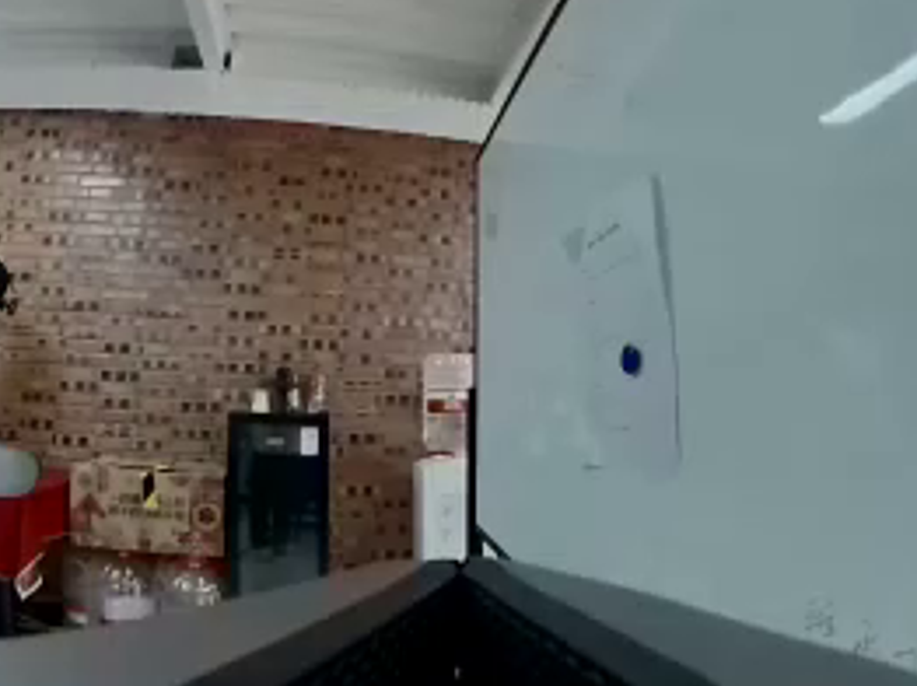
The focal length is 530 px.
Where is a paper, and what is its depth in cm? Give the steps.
Position in the image: (631, 369)
Edges: (612, 196), (638, 472)
Apparent size = sqrt((638 - 612)^2 + (472 - 196)^2) = 277 px
Real size ≈ 28.5 cm
Distance from the camera = focal length * real size / apparent size = 530 * 28.5 / 277 = 54.5 cm
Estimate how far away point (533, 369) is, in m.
0.781
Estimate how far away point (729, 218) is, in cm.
36.6
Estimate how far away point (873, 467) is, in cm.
23.2
